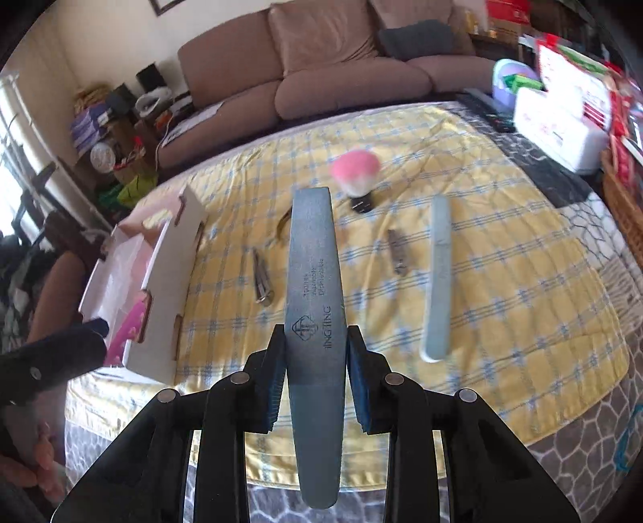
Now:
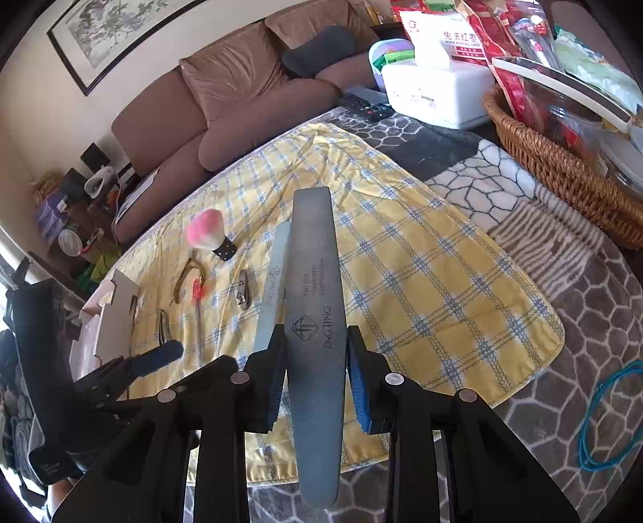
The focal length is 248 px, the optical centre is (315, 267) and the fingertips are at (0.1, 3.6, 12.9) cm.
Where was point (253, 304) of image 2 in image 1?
[412, 272]
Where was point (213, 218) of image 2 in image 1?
[375, 161]
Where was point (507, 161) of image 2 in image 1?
[608, 218]
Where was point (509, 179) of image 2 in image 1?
[607, 233]
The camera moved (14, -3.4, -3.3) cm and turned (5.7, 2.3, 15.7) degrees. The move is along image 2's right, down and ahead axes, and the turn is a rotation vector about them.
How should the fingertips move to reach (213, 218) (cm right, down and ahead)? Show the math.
Match in image 1: (375, 161)
Lens distortion: too large to triangulate
Estimated depth ≈ 26.2 cm
Right of the camera ≈ -11.7 cm
Down from the camera ≈ -5.5 cm
From the fingertips = (right, down, depth) - fingertips = (-11.7, -5.5, 26.2) - (0.1, 3.6, 12.9) = (-11.8, -9.1, 13.3) cm
If I closed now, would that point be between the fingertips? no
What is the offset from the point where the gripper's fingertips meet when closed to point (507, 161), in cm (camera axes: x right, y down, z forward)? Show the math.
Match in image 1: (608, 218)
Lens distortion: too large to triangulate
Estimated depth ≈ 19.4 cm
Right of the camera ≈ 21.2 cm
Down from the camera ≈ -11.8 cm
From the fingertips = (right, down, depth) - fingertips = (21.2, -11.8, 19.4) - (0.1, 3.6, 12.9) = (21.1, -15.4, 6.5) cm
If I closed now, would that point be between the fingertips? no
